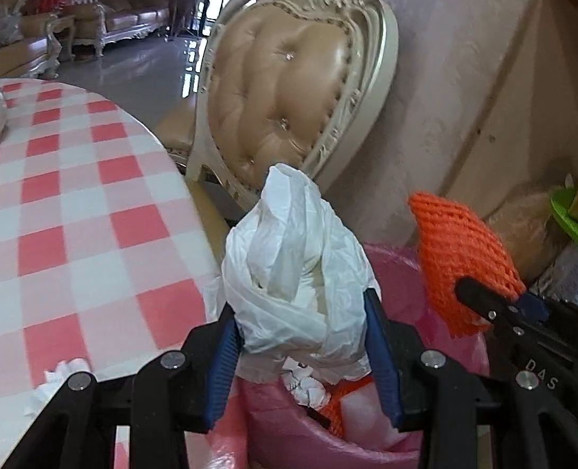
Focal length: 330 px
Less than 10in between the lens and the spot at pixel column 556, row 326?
Yes.
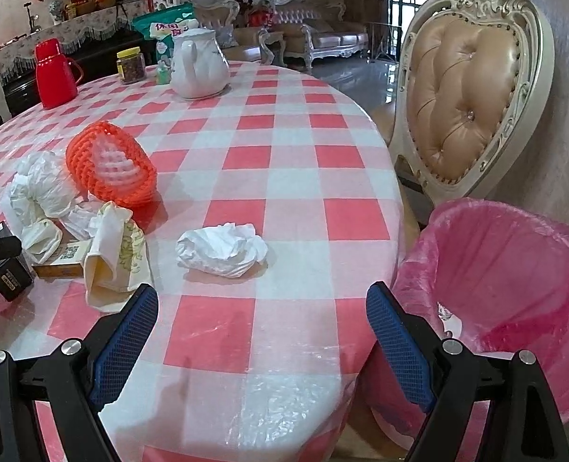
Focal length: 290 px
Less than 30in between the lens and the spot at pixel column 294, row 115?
Yes.
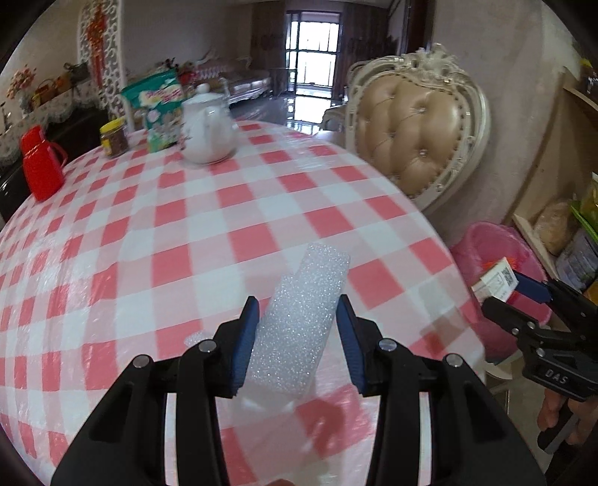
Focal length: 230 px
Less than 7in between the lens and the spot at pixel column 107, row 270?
No.
